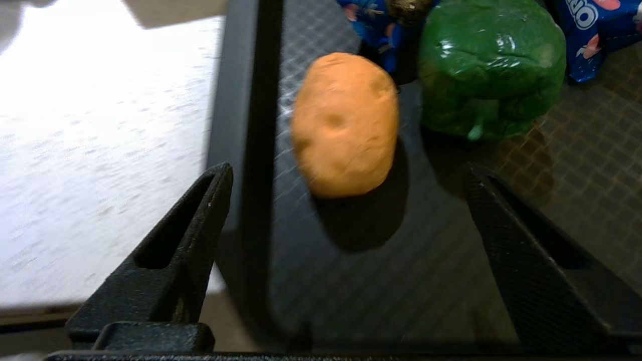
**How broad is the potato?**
59 millimetres

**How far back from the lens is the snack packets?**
199 millimetres

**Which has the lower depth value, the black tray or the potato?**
the potato

